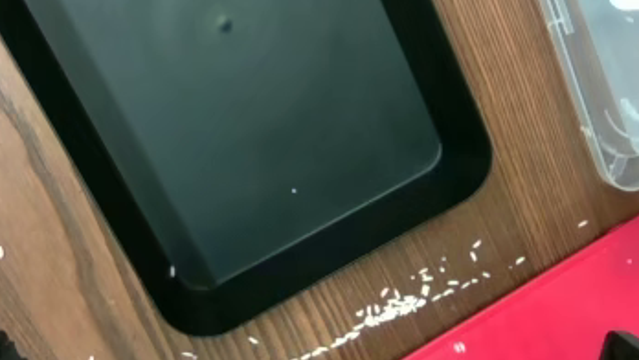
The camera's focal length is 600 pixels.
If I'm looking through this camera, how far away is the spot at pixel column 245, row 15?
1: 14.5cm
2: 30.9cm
2: 30.9cm
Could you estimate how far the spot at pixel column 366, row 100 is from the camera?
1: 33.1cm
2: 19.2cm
1: 33.1cm
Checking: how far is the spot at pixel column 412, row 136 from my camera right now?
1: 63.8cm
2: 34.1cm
2: 34.1cm
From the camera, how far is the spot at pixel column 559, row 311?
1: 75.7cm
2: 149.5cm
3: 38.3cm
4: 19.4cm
3: 38.3cm
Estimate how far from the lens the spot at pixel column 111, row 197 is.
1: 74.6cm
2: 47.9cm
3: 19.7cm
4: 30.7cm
4: 30.7cm
